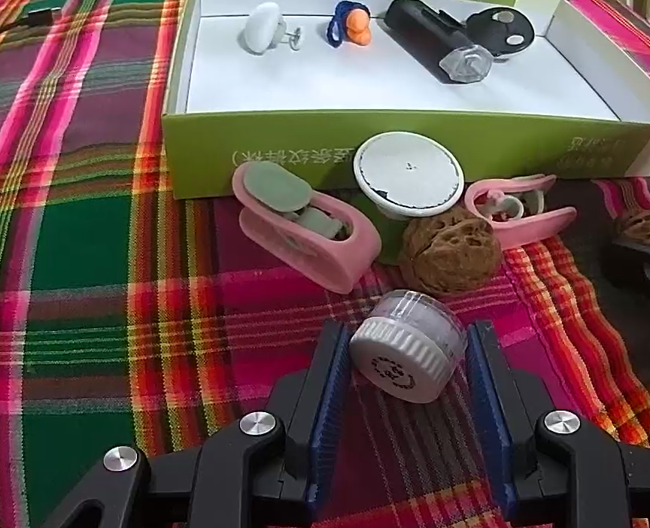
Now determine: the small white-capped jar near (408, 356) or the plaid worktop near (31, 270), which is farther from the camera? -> The plaid worktop
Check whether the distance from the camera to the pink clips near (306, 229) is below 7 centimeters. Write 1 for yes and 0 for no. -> 0
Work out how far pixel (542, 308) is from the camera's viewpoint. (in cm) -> Approximately 14.7 centimeters
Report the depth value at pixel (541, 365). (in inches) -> Approximately 5.3 inches
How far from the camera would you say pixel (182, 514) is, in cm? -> Approximately 7.4 centimeters
